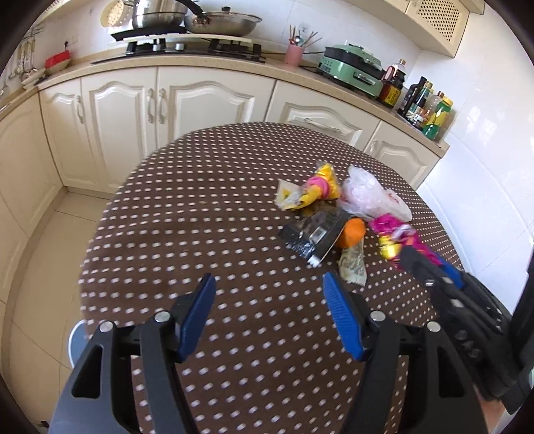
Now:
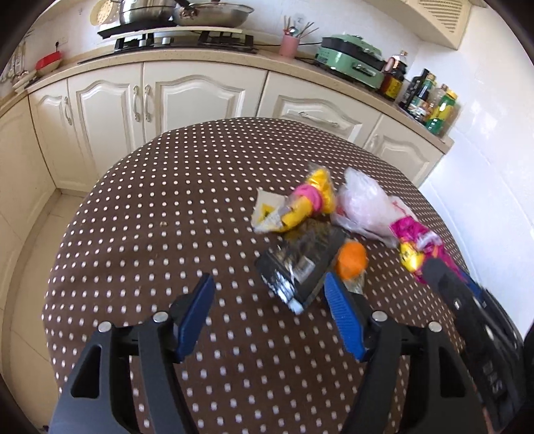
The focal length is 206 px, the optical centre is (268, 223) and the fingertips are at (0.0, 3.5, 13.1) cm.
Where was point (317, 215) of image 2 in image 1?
[325, 200]
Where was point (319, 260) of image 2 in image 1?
[329, 230]
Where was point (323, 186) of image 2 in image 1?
[329, 177]
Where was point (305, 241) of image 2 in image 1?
[317, 217]
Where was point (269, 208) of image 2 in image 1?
[288, 192]
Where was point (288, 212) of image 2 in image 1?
[303, 194]
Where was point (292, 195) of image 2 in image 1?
[304, 185]
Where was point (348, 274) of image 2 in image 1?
[351, 243]
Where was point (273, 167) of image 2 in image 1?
[288, 164]
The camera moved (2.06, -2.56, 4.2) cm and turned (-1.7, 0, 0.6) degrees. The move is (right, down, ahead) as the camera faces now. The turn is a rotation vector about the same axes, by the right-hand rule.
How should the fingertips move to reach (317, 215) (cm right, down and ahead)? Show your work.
Same point in image 1: (325, 200)
Lens distortion: small
With the camera's turn undone = (325, 200) rotated by (1.7, 0, -0.6) degrees = (325, 193)
Disparity in y = 193 − 215 = -22 px
Pixels from centre = 193 − 223 = -30 px
Depth = (focal length × move down − pixels from centre × move ahead) ÷ disparity = (206 × (-2.56) − (-30) × 4.2) ÷ (-22) = (-527.36 − (-126)) ÷ (-22) = -401.36 ÷ (-22) = 18.2 cm
Right of the camera = (x − centre x) × depth ÷ focal length = (317 − 268) × 18.2 ÷ 206 = 4.3 cm
Down from the camera = (y − centre y) × depth ÷ focal length = (215 − 223) × 18.2 ÷ 206 = -0.7 cm
From the fingertips = (right, down, depth) − fingertips = (4.3, -0.7, 18.2) − (0.0, 3.5, 13.1) = (4.3, -4.2, 5.1) cm
Between the fingers? no
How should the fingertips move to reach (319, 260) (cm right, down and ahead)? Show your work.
Same point in image 1: (329, 230)
Lens distortion: small
With the camera's turn undone = (329, 230) rotated by (1.7, 0, -0.6) degrees = (329, 223)
Disparity in y = 223 − 260 = -37 px
Pixels from centre = 223 − 223 = 0 px
Depth = (focal length × move down − pixels from centre × move ahead) ÷ disparity = (206 × (-2.56) − 0 × 4.2) ÷ (-37) = (-527.36 − 0) ÷ (-37) = -527.36 ÷ (-37) = 14.3 cm
Right of the camera = (x − centre x) × depth ÷ focal length = (319 − 268) × 14.3 ÷ 206 = 3.5 cm
Down from the camera = (y − centre y) × depth ÷ focal length = (260 − 223) × 14.3 ÷ 206 = 2.6 cm
From the fingertips = (right, down, depth) − fingertips = (3.5, 2.6, 14.3) − (0.0, 3.5, 13.1) = (3.5, -0.9, 1.2) cm
Between the fingers? maybe
